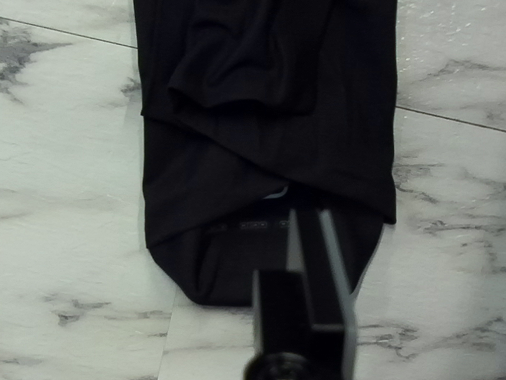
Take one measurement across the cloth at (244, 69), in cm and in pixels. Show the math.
True span ≈ 18.6 cm
Endpoints: (140, 69), (395, 69)
Span in the image = 395 - 140 = 255 px
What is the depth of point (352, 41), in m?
0.541
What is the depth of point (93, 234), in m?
0.555
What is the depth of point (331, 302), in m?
0.115
